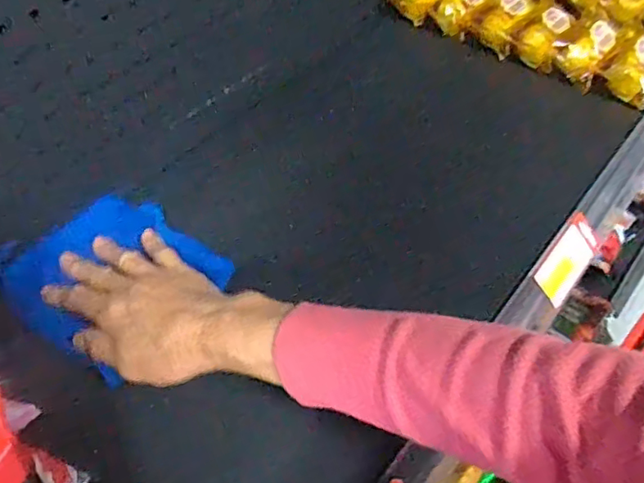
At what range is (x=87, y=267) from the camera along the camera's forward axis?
458 mm

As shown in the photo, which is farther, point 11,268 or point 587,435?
point 11,268

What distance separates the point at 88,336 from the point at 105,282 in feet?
0.138

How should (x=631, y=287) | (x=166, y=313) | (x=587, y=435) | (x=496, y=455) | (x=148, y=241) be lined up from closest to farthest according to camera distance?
(x=587, y=435)
(x=496, y=455)
(x=166, y=313)
(x=148, y=241)
(x=631, y=287)

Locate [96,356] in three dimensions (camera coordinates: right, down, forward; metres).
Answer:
(-0.161, 0.082, 0.404)

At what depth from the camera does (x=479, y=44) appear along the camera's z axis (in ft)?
2.167

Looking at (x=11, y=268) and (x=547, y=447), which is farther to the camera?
(x=11, y=268)

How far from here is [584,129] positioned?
613mm

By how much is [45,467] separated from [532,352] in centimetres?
29.2

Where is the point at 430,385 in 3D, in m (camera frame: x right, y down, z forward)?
(0.057, 0.076, 0.294)

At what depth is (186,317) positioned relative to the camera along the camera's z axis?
1.201 ft

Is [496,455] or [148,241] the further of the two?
[148,241]

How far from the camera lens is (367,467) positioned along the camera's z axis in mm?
410

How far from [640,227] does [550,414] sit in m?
0.717

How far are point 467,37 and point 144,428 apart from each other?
0.549 meters

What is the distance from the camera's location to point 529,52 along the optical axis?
624 mm

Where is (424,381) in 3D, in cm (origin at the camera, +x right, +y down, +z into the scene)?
(5.5, 7.4, 29.6)

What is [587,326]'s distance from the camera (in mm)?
732

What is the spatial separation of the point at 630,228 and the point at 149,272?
72.6 cm

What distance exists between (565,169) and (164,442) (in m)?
0.520

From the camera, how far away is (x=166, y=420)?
1.424ft

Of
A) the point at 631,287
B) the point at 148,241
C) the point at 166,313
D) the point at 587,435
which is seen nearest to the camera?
the point at 587,435

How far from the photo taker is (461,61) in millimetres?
686
